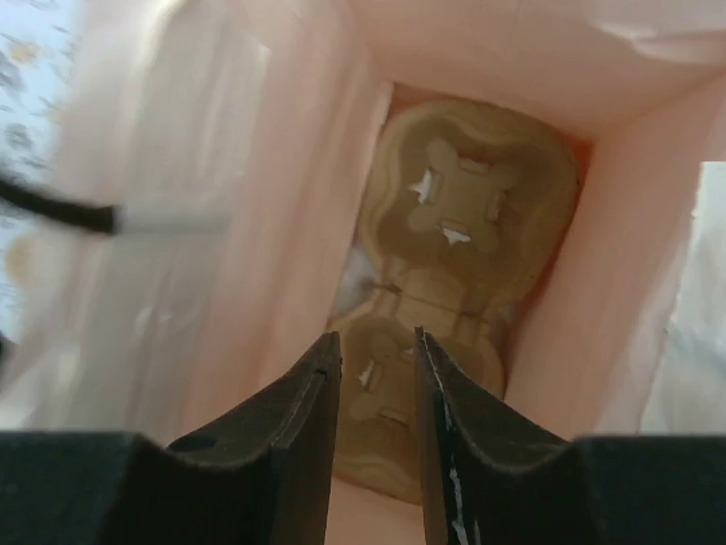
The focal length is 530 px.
Question: How much distance separates the camera from the point at (319, 385)?
Answer: 10.3 cm.

Question: farther from camera: the point at (71, 32) or the point at (406, 331)?
Answer: The point at (71, 32).

Question: Find out if the point at (430, 269) is farther than 20 cm from the camera
Answer: Yes.

Question: Depth to the point at (326, 376), please.
Answer: 11.0 cm.

Question: How distant is the point at (430, 378) from the point at (406, 331)?
Answer: 20.1 cm.

Question: What distance separates the point at (319, 385) from the point at (39, 158)?
Answer: 35.2 cm.

Question: what is distance between the point at (326, 376) and the point at (430, 269)
Answer: 20.7 cm.

Question: What depth does the camera see the point at (39, 158) at?
Answer: 36.6 cm.

